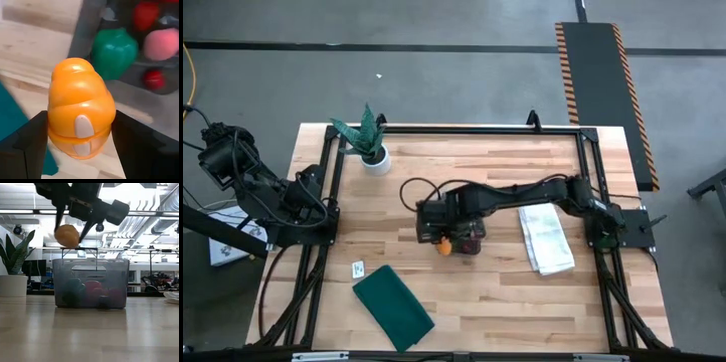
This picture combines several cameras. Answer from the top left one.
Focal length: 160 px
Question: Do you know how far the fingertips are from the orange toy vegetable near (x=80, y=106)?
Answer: 2.5 centimetres

